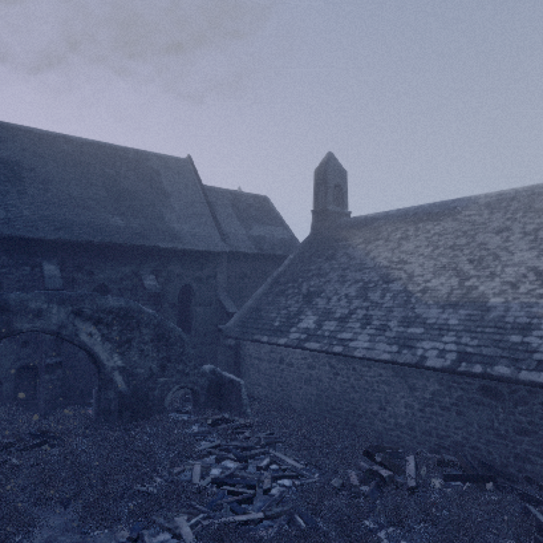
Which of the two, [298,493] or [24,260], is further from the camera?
[24,260]

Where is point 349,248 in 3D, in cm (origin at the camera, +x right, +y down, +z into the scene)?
(375, -111, 2087)

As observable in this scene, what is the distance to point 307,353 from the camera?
55.1ft

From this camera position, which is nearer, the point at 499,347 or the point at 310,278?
the point at 499,347

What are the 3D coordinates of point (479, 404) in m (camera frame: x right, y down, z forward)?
(5.48, 3.50, 11.67)

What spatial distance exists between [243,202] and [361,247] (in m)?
10.4

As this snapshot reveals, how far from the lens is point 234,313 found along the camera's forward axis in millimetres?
21862

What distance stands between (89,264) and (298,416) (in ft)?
36.3

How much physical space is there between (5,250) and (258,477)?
1327cm

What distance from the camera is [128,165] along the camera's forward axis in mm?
23176

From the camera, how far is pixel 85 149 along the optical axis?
22167 millimetres

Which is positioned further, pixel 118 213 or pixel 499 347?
pixel 118 213

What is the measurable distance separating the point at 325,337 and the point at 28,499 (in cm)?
1059

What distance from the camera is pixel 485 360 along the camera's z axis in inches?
462

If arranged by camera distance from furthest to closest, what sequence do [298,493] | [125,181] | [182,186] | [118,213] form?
[182,186]
[125,181]
[118,213]
[298,493]

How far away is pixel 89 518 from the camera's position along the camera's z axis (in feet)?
28.5

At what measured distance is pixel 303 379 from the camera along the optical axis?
16.9m

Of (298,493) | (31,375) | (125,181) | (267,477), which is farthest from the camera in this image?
(125,181)

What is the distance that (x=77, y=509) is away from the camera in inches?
345

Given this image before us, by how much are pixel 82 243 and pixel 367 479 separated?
48.0 feet

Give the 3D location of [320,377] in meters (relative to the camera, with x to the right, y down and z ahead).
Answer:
(1.80, 3.98, 16.18)

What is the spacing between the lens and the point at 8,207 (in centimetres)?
1722

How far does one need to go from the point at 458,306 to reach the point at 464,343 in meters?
1.65
